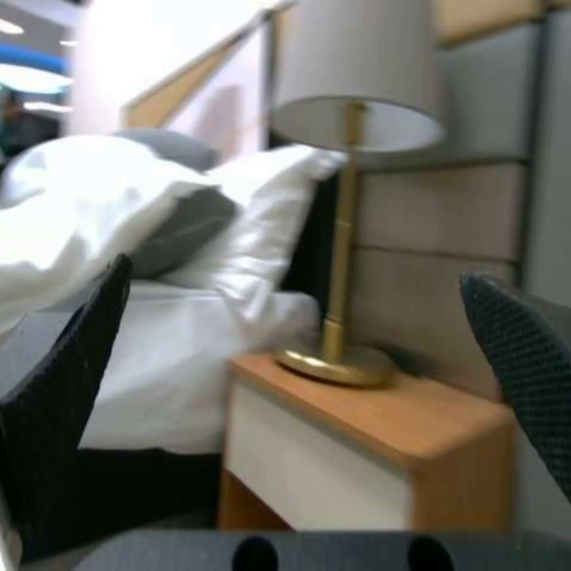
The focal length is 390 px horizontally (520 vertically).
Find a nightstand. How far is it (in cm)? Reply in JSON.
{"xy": [363, 445], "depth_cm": 50.8}
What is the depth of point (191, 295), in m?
0.729
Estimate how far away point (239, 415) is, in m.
0.714
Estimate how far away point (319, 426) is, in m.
0.565
